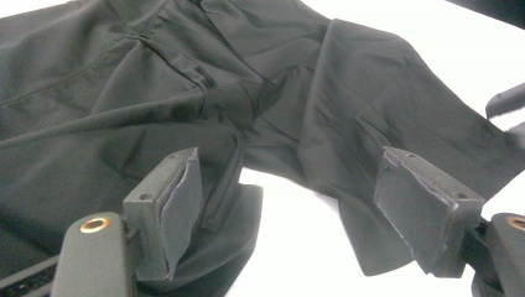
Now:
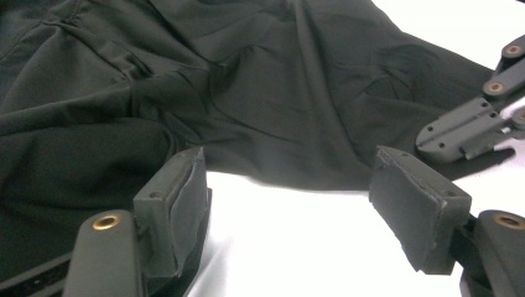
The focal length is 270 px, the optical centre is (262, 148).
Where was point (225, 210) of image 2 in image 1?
[274, 205]
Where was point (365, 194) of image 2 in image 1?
hidden
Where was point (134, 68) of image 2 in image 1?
[203, 78]
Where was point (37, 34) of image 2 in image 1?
[122, 45]
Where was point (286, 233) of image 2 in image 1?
[325, 229]
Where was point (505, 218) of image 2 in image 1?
on the gripper
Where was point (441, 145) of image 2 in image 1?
moved
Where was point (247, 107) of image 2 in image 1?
[292, 118]
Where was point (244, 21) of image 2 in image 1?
[290, 43]
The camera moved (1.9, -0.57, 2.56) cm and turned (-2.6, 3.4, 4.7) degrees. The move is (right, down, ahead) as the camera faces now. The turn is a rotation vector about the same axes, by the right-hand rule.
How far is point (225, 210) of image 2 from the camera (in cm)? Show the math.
Same point in image 1: (274, 205)
Lens distortion: small
Corrected for the turn = (274, 205) rotated by (2.6, -3.4, -4.7) degrees = (262, 192)
Parallax in x = 262 - 225 = 37 px
Pixels from centre = 262 - 262 = 0 px
Depth = (focal length * move right - pixels from centre * move ahead) / parallax = (270 * 1.9 - 0 * 2.56) / 37 = (513 - 0) / 37 = 513 / 37 = 13.9 cm
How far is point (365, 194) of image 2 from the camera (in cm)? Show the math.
Same point in image 1: hidden, so can't triangulate
Depth ~ 15.5 cm
